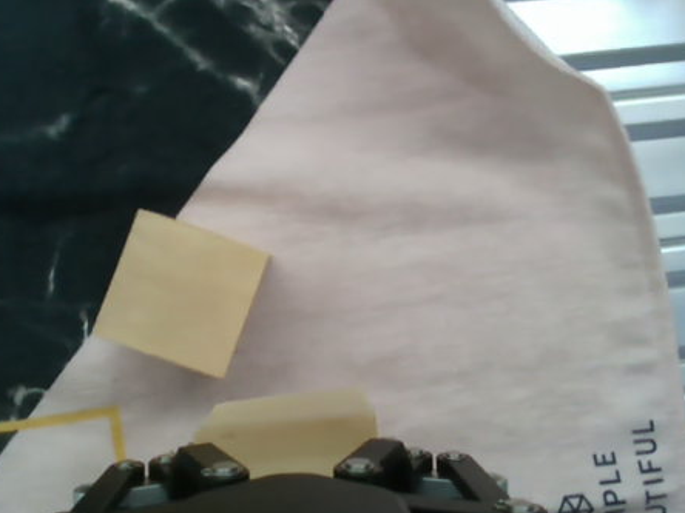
pixel (525, 441) camera range (cm): 36.9
sensor-to-pixel (472, 171) distance (cm): 36.5
measured distance pixel (96, 412) to pixel (525, 441) (cm): 22.2
